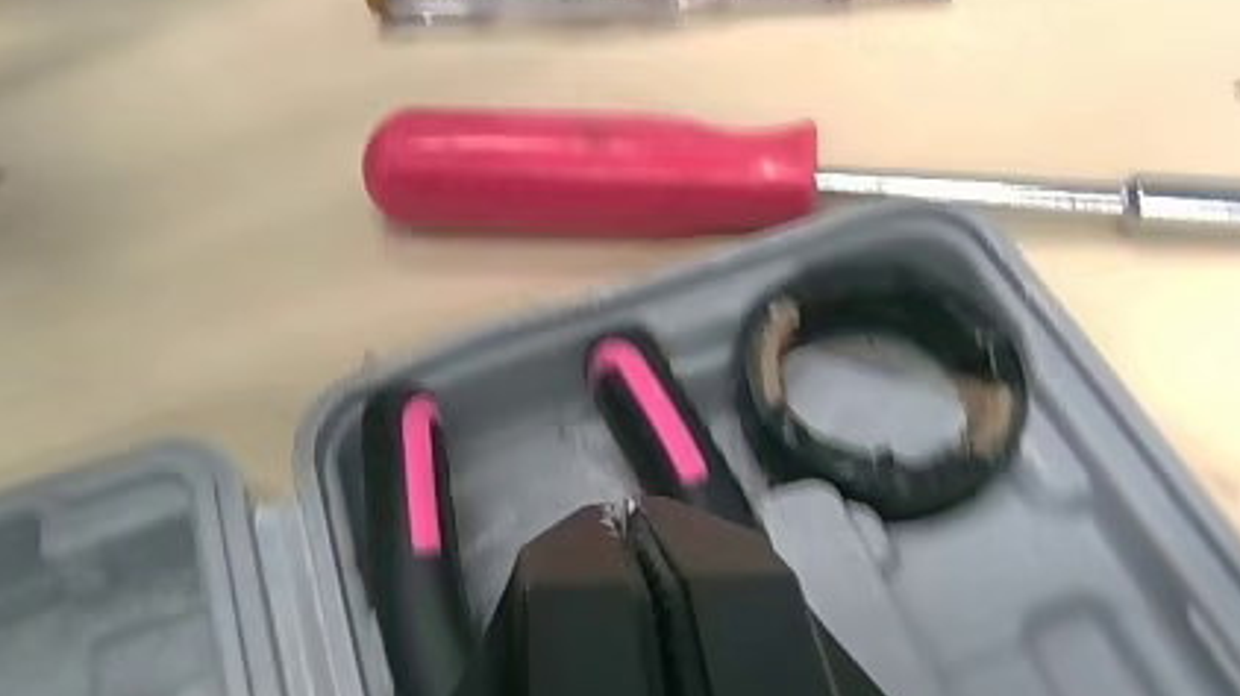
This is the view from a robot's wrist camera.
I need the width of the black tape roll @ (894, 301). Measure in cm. 4.5cm
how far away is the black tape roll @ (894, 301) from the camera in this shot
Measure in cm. 19.3cm
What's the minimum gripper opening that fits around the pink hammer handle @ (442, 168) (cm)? 2.3cm
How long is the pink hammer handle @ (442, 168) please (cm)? 8.7cm
